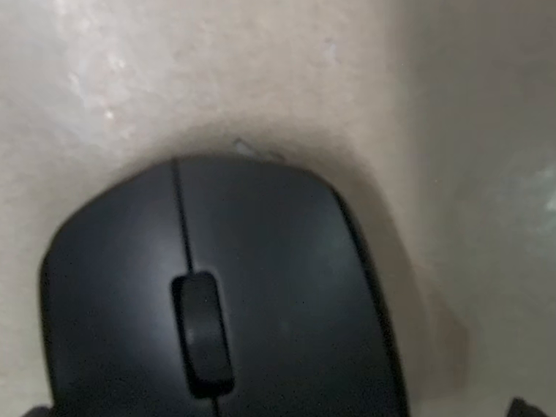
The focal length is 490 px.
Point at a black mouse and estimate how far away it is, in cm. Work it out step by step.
Position in the image: (224, 364)
Edges: (57, 411), (400, 370)
Span in the image = √((400 - 57)² + (411 - 370)²) = 345 px
Physical span ≈ 5.5 cm
Depth = focal length × physical span / span in the image = 490 × 5.5 / 345 = 7.8 cm
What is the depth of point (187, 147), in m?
0.088
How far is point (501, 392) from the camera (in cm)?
10.8
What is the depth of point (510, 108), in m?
0.088
